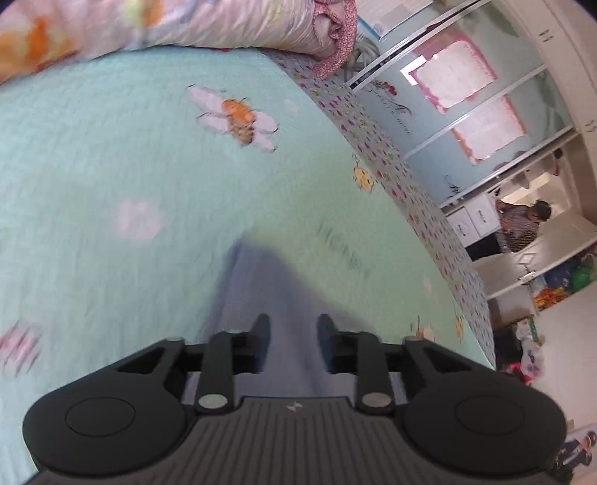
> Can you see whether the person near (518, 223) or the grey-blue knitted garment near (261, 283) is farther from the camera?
It's the person.
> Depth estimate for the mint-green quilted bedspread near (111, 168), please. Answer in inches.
8.7 in, roughly.
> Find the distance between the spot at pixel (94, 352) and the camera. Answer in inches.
The depth is 6.0 in.
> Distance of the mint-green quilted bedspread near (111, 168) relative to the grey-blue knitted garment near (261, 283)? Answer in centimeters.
approx 19.7 cm
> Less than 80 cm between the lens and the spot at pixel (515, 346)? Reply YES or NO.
NO
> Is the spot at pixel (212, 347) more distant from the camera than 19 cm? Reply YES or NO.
NO
